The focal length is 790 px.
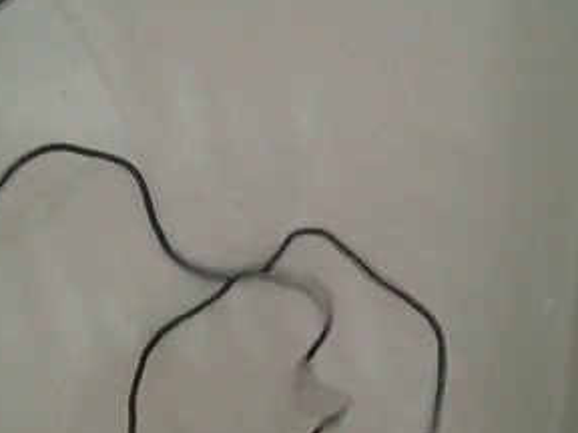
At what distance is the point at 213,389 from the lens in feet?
0.659

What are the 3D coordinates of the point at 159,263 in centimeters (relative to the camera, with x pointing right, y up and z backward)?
(-3.3, -1.2, -20.3)

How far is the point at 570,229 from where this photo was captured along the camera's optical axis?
0.213 m

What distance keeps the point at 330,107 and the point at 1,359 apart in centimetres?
10.6

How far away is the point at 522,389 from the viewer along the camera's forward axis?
8.20 inches

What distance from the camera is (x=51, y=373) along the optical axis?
197mm

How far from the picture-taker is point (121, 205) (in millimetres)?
203

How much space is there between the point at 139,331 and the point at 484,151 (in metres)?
0.103

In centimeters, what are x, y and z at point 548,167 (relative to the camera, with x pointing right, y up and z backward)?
(7.0, 1.3, -21.4)

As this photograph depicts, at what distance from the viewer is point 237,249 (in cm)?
20.5

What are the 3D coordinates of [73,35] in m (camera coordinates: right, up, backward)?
(-0.055, 0.046, -0.206)

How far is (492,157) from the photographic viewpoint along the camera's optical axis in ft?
0.698

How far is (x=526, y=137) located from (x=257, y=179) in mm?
73

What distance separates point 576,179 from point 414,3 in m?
0.065

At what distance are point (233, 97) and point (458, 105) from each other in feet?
0.196

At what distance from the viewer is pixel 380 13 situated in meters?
0.214

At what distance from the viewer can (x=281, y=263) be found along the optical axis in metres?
0.205

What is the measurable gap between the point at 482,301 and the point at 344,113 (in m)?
0.062
